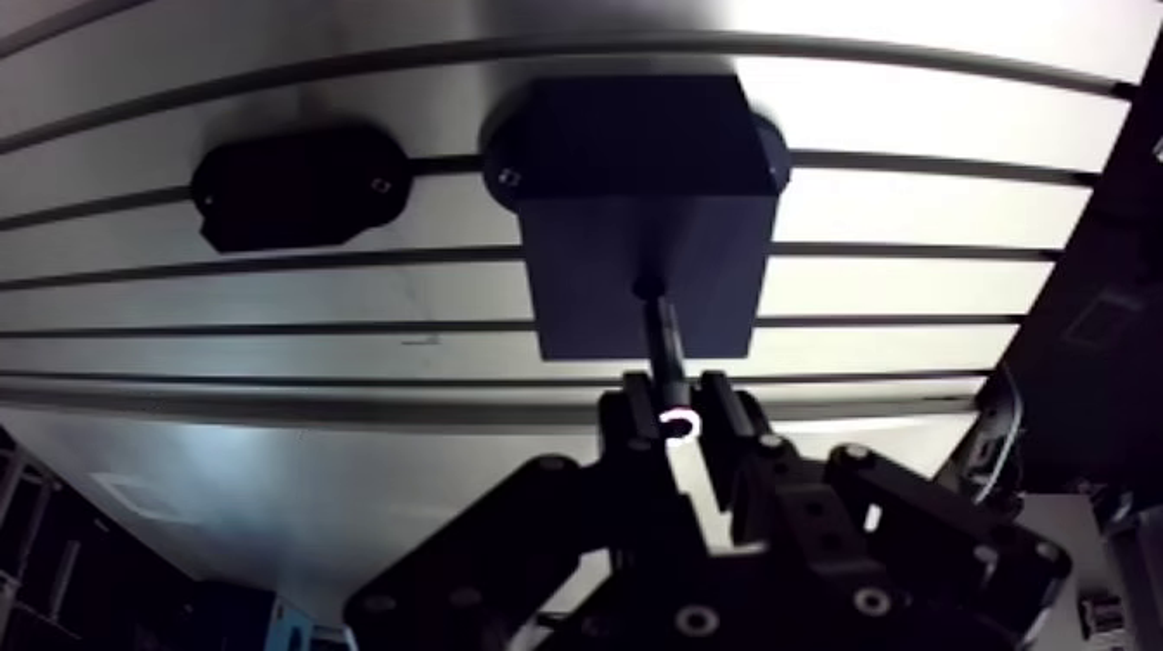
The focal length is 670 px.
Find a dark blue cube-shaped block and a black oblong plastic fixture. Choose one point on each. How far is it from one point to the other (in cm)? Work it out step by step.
Dark blue cube-shaped block: pixel (648, 191), depth ≈ 18.1 cm
Black oblong plastic fixture: pixel (293, 191), depth ≈ 25.0 cm
Difference across the image ≈ 13.3 cm
Depth difference = 25.0 − 18.1 = 6.9 cm
Total distance = √(difference across the image² + depth difference²) = √(13.3² + 6.9²) = 15.0 cm
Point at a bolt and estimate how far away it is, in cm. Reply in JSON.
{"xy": [874, 601], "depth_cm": 8.0}
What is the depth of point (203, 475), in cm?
48.1
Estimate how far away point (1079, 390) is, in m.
1.954
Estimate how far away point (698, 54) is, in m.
0.216
